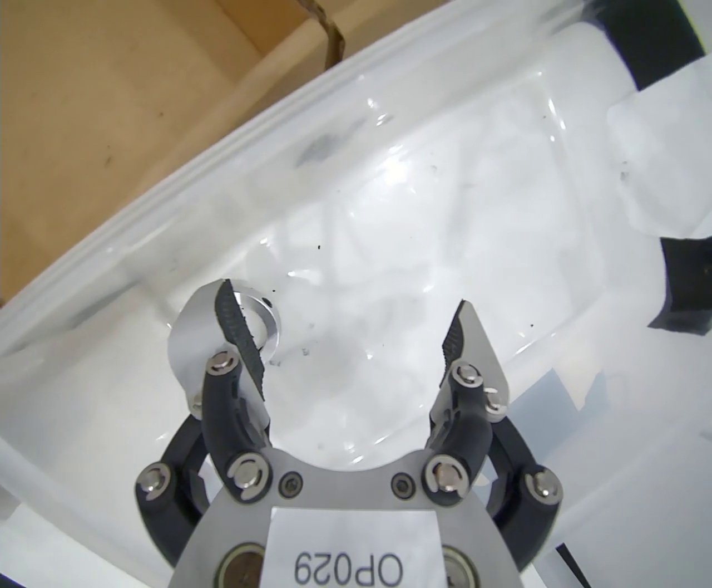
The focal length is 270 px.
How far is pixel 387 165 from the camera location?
0.471 feet

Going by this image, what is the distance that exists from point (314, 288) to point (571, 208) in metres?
0.178

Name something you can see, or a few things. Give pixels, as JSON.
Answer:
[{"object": "clear tray", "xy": [389, 221]}]

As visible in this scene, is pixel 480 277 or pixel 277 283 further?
pixel 480 277

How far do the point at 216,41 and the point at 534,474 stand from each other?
0.697 ft

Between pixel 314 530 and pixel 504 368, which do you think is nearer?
pixel 314 530

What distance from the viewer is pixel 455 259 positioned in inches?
6.48

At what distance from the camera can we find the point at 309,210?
14.2 centimetres

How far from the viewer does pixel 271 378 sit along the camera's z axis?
0.545ft

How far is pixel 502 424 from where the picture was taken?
0.259 feet

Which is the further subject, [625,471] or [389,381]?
[625,471]

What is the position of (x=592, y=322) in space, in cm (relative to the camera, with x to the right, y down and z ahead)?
(19.4, 1.7, 20.0)

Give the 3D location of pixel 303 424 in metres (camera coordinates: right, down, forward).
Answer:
(-0.029, 0.084, 0.179)

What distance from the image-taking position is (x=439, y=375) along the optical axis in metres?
0.187

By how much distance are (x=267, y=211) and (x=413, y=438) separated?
0.184m

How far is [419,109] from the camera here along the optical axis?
0.432ft

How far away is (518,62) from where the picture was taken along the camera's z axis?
138mm

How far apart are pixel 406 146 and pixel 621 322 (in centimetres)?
22.9
